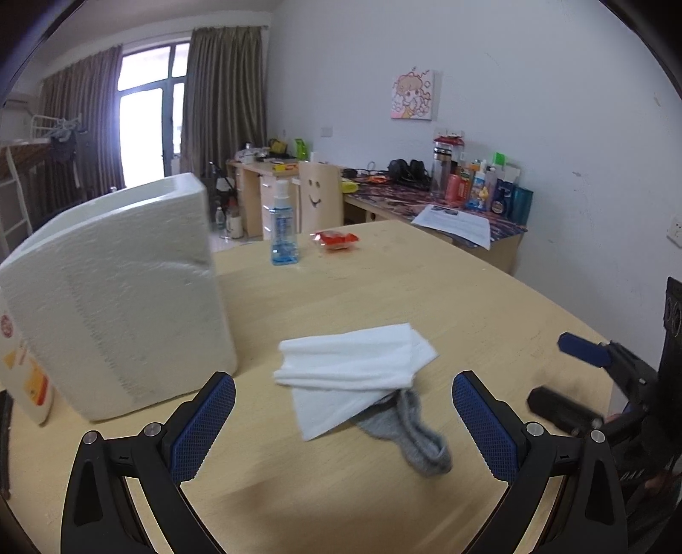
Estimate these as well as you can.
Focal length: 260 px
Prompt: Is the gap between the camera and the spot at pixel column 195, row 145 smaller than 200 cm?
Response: No

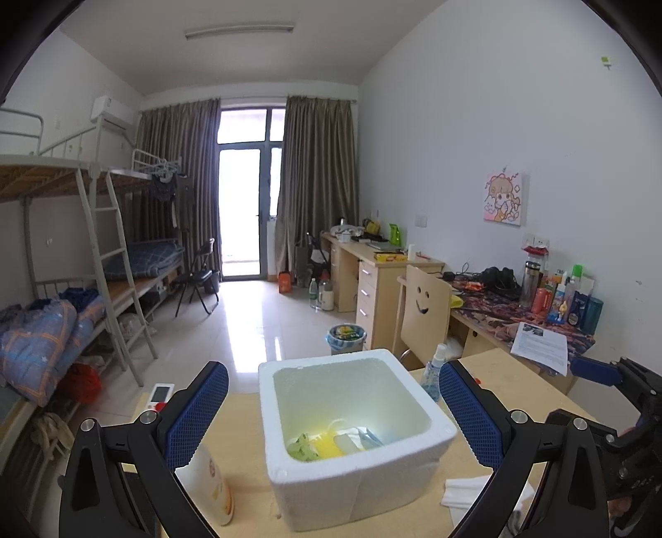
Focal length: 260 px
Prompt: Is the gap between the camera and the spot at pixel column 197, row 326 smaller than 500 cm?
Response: Yes

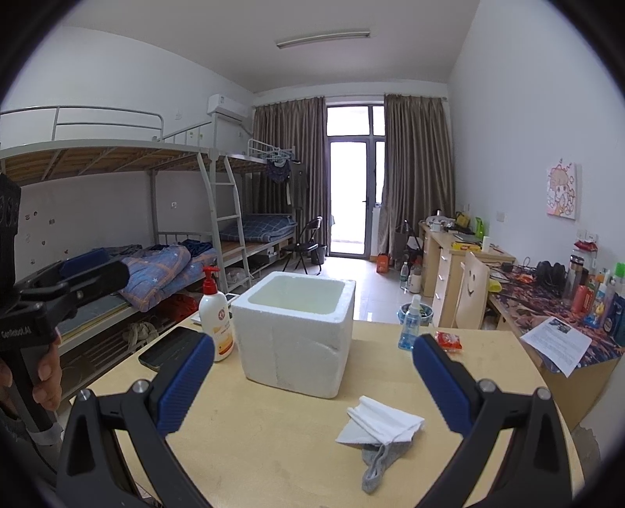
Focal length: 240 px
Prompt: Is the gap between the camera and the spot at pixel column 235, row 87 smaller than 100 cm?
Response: No

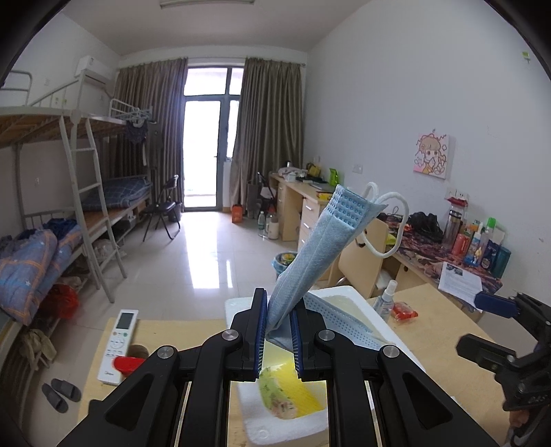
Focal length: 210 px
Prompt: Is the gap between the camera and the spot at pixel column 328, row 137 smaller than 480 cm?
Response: Yes

